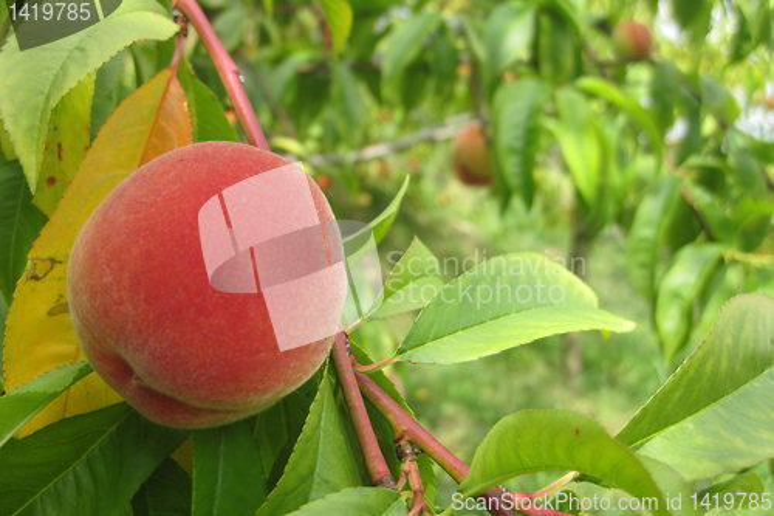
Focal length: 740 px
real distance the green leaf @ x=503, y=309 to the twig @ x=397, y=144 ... 49.0 cm.
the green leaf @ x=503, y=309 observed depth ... 20.2 cm.
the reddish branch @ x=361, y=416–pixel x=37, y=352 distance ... 8.3 cm.
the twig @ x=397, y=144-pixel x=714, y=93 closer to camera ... Pixel x=714, y=93.
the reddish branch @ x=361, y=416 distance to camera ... 17.4 cm.
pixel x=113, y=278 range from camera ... 15.9 cm.
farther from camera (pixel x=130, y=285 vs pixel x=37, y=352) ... Pixel x=37, y=352.
